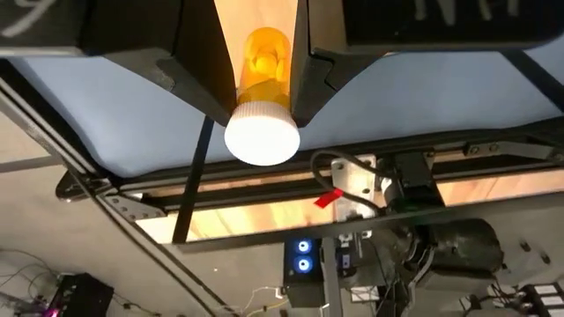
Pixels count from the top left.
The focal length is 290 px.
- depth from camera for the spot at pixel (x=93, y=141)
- Approx. 32.1 cm
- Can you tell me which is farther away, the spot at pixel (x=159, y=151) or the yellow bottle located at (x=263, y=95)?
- The spot at pixel (x=159, y=151)
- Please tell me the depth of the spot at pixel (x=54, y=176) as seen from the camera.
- Approx. 161.5 cm
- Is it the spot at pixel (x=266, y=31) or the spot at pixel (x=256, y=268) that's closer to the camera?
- The spot at pixel (x=266, y=31)
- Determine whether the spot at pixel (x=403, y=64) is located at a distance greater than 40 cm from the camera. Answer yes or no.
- No
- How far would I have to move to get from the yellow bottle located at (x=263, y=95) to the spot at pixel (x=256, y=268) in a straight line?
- Approx. 261.8 cm
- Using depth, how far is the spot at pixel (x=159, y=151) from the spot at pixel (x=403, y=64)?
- Approx. 27.6 cm
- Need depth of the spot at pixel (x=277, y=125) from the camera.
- Approx. 9.6 cm
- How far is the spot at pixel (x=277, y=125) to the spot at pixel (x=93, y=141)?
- Approx. 31.0 cm
